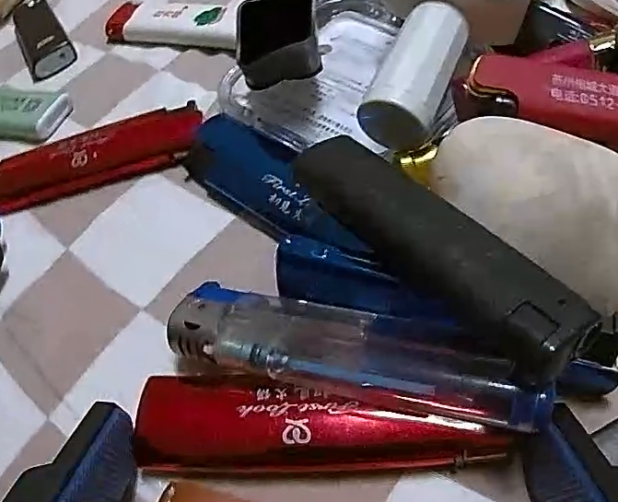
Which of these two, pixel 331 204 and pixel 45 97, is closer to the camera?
pixel 331 204

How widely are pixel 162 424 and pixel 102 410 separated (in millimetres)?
14

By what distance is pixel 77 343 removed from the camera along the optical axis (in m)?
0.142

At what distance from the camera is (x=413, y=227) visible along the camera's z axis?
0.366 ft

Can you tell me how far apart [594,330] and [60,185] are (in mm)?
164

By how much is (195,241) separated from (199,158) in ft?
0.088

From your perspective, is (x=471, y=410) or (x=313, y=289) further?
(x=313, y=289)

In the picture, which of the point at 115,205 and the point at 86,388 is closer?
the point at 86,388

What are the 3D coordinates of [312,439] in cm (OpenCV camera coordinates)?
(0.1, 3.7, 10.8)

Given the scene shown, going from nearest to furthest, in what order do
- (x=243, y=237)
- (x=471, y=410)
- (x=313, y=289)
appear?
(x=471, y=410) → (x=313, y=289) → (x=243, y=237)

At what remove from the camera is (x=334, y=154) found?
13.2cm

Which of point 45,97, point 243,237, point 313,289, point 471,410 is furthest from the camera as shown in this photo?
point 45,97

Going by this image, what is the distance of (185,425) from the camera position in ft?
0.369

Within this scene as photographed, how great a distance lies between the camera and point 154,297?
0.484 feet

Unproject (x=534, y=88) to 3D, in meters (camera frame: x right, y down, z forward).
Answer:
(0.056, -0.041, 0.130)

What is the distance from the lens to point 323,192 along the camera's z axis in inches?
5.08

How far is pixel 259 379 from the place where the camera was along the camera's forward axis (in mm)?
118

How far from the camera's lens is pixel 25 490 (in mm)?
79

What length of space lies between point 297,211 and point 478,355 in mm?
61

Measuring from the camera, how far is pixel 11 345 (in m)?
0.144

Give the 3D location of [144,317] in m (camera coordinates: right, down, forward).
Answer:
(-0.043, 0.017, 0.144)

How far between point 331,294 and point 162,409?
0.045 meters

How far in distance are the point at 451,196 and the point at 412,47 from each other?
4.8 centimetres
